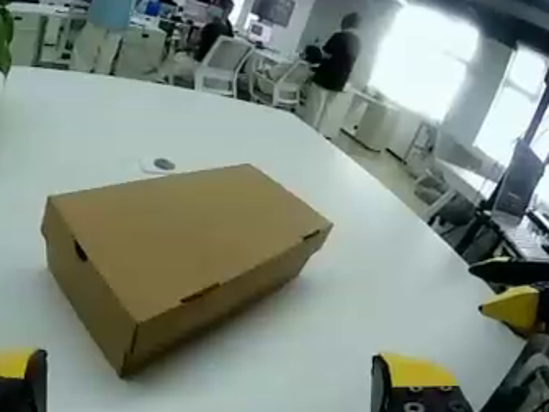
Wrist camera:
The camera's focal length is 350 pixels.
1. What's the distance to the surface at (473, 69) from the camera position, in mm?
3798 mm
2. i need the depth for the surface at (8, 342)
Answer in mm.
216 mm
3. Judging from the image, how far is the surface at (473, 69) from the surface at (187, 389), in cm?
489.7 cm
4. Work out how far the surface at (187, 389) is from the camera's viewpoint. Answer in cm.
26.9 cm
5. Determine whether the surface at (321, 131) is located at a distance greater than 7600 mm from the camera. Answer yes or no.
No
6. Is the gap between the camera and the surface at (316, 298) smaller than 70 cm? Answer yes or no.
Yes
